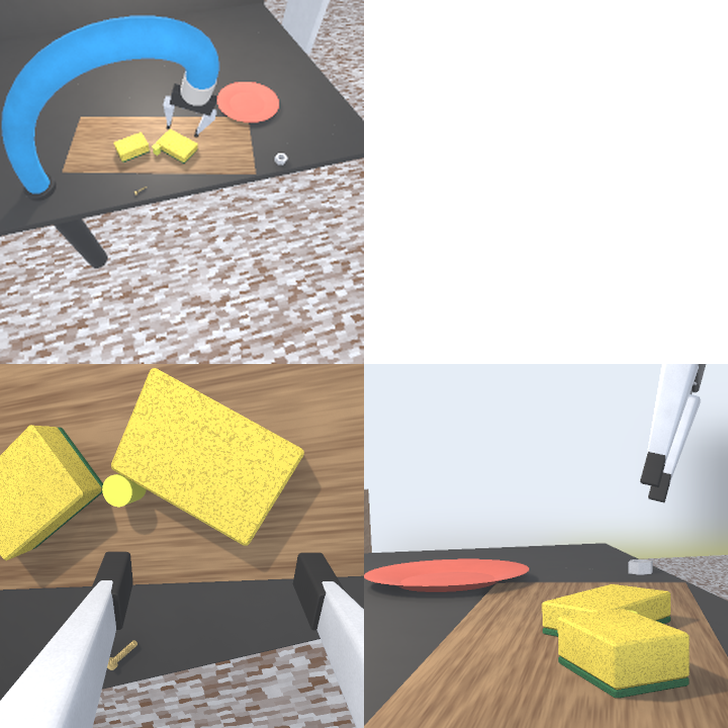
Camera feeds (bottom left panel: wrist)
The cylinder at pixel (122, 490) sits 266 millimeters from the camera.
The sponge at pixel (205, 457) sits 242 millimeters from the camera.
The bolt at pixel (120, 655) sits 334 millimeters from the camera.
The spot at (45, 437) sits 267 millimeters from the camera.
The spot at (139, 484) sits 260 millimeters from the camera.
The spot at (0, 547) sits 297 millimeters from the camera.
